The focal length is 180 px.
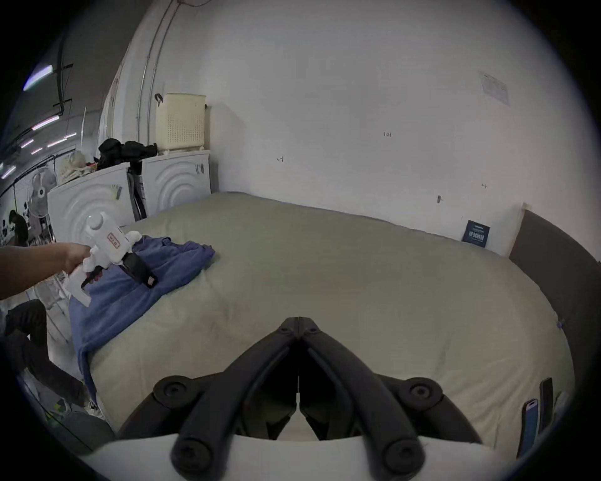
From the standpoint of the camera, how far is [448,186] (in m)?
0.695

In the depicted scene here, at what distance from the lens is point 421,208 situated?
810 mm

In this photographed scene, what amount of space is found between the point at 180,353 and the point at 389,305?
0.415m

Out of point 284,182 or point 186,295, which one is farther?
point 284,182

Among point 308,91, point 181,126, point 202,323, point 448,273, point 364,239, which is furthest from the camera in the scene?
point 181,126

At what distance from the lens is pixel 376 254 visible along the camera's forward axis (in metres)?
0.542

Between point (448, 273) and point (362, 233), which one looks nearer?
point (448, 273)

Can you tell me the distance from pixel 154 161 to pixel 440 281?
1493 mm

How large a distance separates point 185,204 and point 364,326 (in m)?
1.120

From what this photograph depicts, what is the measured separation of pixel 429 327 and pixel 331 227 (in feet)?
1.767

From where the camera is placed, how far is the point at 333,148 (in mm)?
899

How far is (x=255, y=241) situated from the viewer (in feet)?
1.880

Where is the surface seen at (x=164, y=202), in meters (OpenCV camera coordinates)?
(-0.893, -0.252, 0.929)

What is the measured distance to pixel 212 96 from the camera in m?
1.059

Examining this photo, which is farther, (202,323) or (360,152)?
(360,152)

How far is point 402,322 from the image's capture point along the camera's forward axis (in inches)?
11.69

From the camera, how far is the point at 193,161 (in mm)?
1056

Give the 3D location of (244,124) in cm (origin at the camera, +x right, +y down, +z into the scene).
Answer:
(-39.8, -83.2, 105.9)

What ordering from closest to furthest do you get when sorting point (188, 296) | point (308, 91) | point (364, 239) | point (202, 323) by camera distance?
point (202, 323) → point (188, 296) → point (364, 239) → point (308, 91)

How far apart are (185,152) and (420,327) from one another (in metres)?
1.475

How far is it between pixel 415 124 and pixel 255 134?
989 millimetres

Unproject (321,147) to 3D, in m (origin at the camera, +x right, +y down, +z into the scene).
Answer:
(0.118, -0.534, 0.924)

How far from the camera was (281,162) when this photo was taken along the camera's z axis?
1067mm
